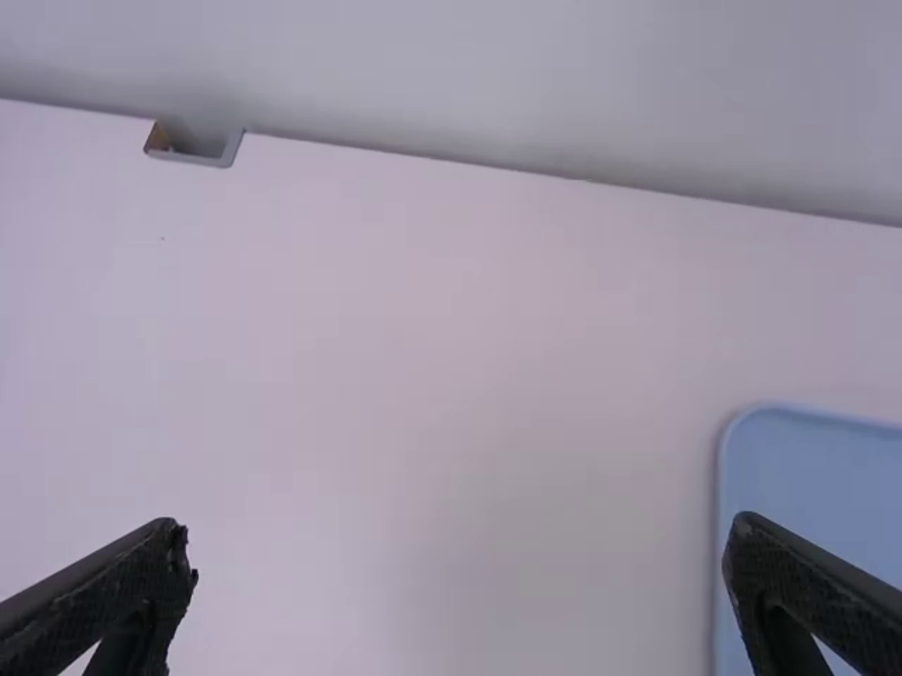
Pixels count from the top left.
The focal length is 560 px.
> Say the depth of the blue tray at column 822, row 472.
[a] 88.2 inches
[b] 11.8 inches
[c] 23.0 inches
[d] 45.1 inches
b
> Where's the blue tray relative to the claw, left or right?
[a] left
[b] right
b
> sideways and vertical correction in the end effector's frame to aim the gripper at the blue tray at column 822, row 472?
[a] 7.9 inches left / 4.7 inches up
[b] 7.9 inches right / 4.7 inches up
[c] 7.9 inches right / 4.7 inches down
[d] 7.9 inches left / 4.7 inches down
c
